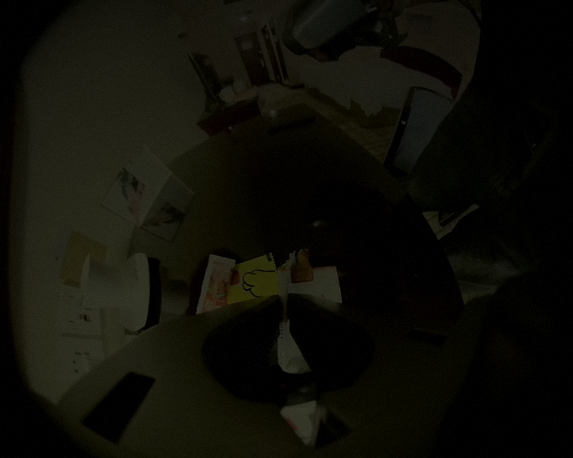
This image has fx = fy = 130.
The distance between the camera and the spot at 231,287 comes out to 14cm.
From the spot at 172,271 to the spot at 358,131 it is 241cm.
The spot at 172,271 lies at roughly 20cm from the camera.
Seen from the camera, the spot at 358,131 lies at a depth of 160cm.
